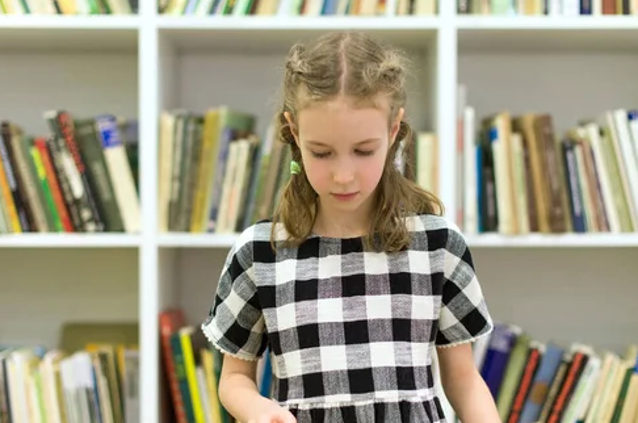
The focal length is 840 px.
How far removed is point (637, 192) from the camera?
1796 millimetres

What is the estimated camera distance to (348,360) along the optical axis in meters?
1.06

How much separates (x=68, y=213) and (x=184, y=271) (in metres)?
0.37

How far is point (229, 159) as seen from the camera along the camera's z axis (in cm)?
184

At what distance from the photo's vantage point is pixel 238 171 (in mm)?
1832

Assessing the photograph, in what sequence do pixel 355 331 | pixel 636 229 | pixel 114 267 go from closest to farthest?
pixel 355 331, pixel 636 229, pixel 114 267

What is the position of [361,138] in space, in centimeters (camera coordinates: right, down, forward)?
(5, -8, 95)

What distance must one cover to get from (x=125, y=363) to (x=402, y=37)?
0.96 metres

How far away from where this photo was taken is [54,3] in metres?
1.83

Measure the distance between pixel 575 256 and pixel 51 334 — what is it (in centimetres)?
133

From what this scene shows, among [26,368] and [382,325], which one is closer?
[382,325]

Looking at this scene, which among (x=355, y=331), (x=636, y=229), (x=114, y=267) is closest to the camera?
(x=355, y=331)

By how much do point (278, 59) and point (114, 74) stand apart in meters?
0.41

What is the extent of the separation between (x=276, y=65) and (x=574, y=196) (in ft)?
2.61

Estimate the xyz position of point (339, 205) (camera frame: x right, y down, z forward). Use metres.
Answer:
(0.03, -0.01, 1.04)

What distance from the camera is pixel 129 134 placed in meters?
2.07

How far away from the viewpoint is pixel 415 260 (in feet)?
3.55

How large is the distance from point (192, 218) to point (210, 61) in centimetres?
47

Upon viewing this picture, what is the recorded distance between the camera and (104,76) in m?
2.12

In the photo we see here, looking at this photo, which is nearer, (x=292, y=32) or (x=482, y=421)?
(x=482, y=421)

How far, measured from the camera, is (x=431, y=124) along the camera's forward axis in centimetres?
194

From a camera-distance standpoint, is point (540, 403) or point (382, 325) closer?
point (382, 325)

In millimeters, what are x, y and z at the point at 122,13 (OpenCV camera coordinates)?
(-429, -432, 1857)
